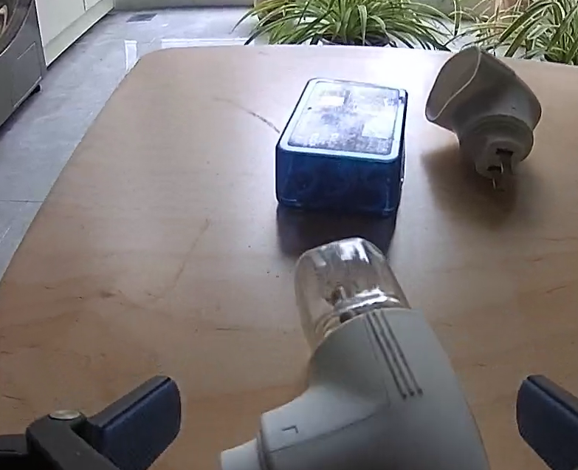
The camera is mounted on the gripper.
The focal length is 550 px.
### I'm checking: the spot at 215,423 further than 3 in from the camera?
Yes.

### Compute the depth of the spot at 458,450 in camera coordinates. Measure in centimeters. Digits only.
10.9

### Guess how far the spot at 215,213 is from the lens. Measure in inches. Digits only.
10.5

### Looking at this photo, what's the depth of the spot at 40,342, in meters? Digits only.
0.204

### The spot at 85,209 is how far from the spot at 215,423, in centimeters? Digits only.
14.6

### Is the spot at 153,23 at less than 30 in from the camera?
No.

